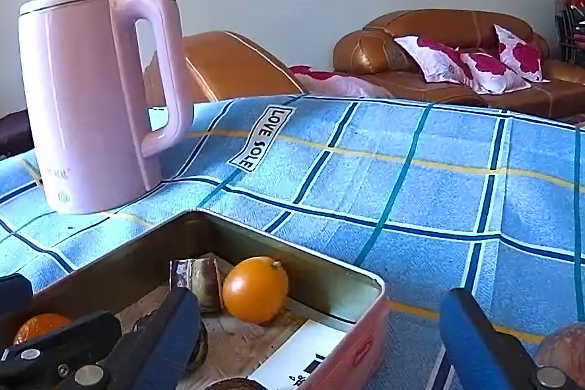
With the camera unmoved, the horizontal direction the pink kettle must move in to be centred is right.
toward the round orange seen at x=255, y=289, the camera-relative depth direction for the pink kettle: closer
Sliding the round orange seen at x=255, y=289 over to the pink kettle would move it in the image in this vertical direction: up.
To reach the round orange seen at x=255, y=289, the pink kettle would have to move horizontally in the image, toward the right.
